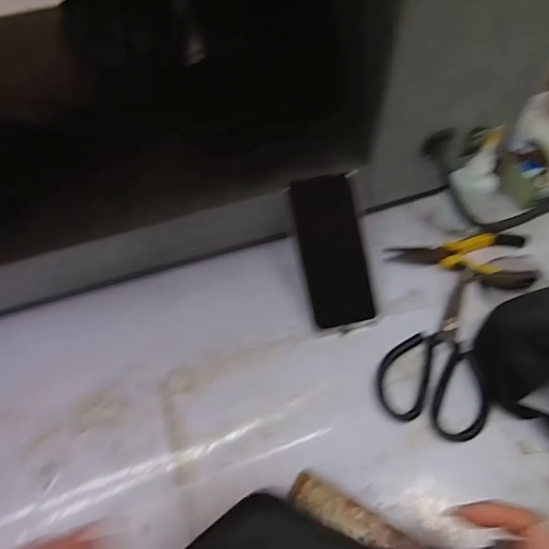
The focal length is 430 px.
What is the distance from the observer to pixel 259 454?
0.39 metres

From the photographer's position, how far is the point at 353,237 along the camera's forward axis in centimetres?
45.7

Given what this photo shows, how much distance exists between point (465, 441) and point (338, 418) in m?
0.12

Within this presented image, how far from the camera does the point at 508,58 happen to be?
1.381 feet

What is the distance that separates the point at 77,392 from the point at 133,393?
5.3 centimetres

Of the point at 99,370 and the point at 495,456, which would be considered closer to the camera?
the point at 495,456

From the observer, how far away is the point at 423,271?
49.2cm

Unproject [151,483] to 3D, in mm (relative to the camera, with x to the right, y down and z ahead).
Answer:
(-112, 191, 385)

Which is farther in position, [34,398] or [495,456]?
[34,398]

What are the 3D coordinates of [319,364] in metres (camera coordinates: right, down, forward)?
(0.046, 0.093, 0.441)

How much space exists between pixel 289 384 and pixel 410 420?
0.389 feet

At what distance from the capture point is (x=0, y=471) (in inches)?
15.69

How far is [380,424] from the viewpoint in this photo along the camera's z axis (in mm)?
402

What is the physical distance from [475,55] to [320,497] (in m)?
0.42

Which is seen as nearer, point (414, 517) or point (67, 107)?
point (414, 517)

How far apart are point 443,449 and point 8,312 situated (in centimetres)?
47.3

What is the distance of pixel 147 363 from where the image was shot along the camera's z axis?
1.470ft

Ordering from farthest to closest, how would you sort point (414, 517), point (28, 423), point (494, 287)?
point (494, 287) → point (28, 423) → point (414, 517)

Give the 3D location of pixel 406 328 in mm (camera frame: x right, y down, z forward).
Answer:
(138, 57, 453)

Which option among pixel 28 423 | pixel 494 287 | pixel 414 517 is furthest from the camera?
pixel 494 287

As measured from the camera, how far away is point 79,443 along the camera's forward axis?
0.40 meters

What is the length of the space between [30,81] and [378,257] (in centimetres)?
44.9

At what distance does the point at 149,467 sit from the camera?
1.300 feet
